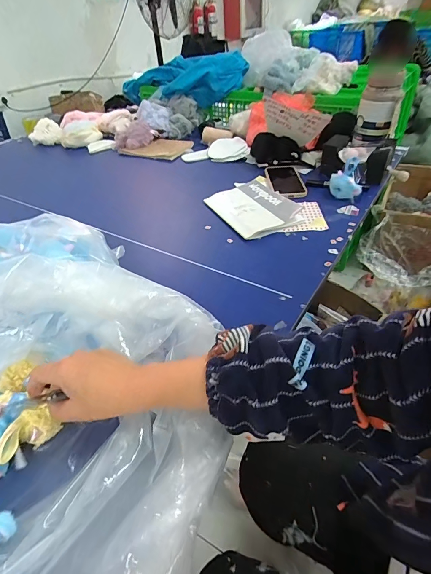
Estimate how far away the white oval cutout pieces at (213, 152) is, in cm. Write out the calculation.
Opposite edges: (181, 157), (250, 148)
Actual span ≈ 21.5 cm
Span in the image = √((250 − 181)² + (157 − 148)²) = 70 px
Focal length ≈ 330 px
Depth = focal length × actual span / span in the image = 330 × 21.5 / 70 = 101.4 cm
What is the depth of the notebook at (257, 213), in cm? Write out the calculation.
Opposite edges: (203, 200), (300, 208)
Actual span ≈ 21.2 cm
Span in the image = √((300 − 203)² + (208 − 200)²) = 97 px
Depth = focal length × actual span / span in the image = 330 × 21.2 / 97 = 72.1 cm
